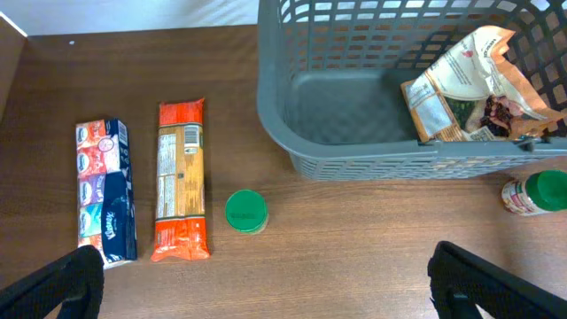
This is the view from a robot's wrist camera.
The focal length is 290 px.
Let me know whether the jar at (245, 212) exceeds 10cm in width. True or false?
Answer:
false
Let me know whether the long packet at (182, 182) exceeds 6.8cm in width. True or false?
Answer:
true
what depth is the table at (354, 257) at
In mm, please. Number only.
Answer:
506
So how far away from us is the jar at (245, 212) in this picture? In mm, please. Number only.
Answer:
449
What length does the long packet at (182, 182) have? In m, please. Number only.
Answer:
0.29
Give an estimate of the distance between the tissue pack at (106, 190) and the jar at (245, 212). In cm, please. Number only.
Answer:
25
